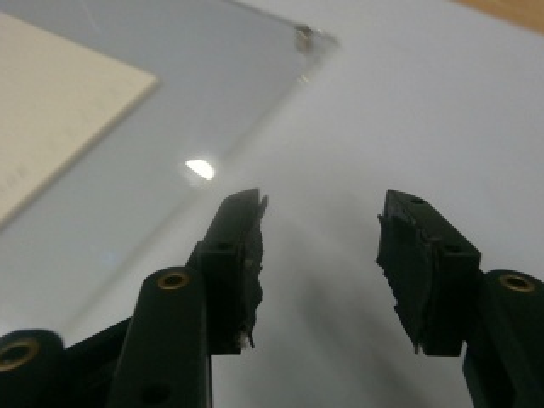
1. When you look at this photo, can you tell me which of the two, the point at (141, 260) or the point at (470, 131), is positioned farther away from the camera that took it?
point at (470, 131)
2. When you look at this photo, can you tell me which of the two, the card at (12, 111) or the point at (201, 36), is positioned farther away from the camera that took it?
point at (201, 36)
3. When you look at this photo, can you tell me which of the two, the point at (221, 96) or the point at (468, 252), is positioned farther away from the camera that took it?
point at (221, 96)
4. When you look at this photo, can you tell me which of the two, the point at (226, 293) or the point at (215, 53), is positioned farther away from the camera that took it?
point at (215, 53)
